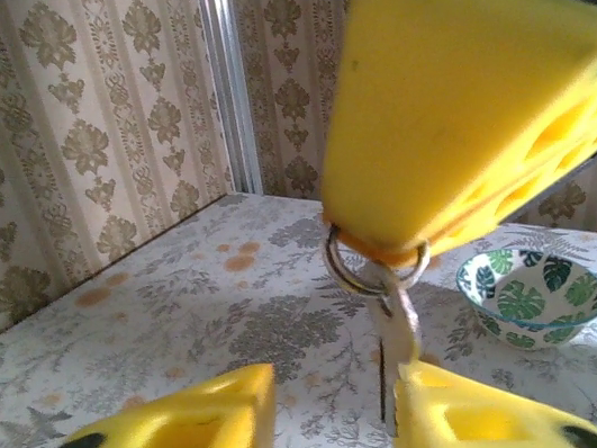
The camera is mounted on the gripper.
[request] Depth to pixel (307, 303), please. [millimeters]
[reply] 486 mm.
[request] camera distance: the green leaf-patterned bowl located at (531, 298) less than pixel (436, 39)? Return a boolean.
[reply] false
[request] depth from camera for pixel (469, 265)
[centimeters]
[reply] Close to 42.1 cm.
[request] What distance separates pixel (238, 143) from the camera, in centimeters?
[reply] I'd estimate 80.8 cm.
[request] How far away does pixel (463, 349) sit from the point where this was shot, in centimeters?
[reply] About 39.1 cm.
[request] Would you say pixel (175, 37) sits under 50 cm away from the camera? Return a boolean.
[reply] false
